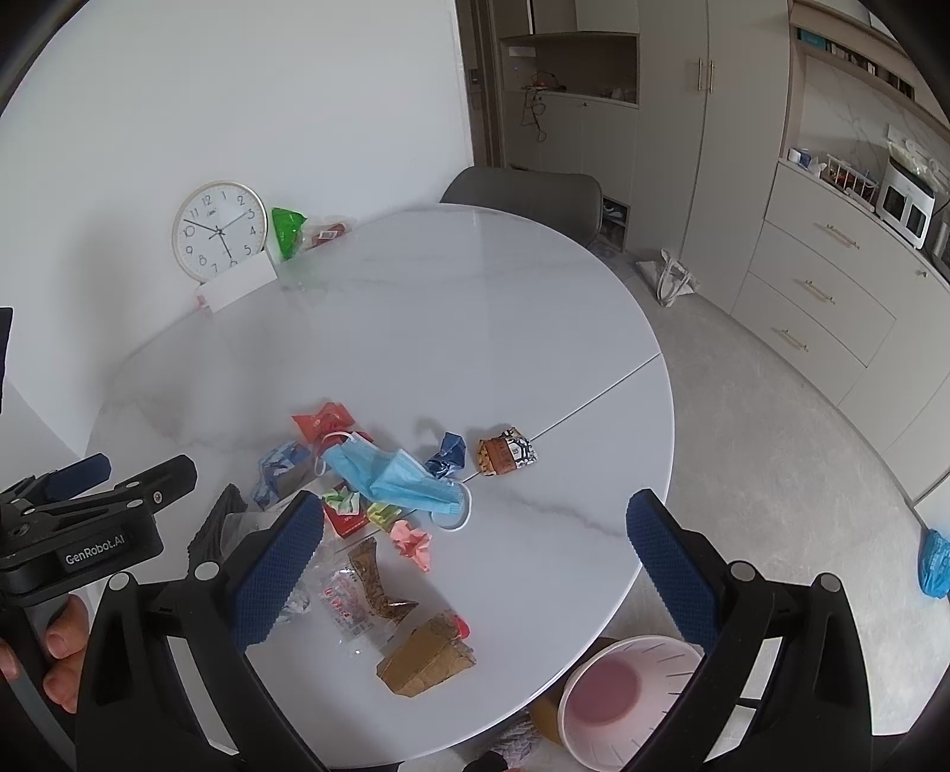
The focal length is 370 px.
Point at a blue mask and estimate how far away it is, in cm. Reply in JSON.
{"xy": [387, 478], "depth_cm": 37.0}
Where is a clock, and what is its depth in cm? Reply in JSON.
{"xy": [222, 221], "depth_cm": 65.6}
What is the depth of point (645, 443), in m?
0.417
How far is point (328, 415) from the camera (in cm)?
46.2
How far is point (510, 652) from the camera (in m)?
0.285
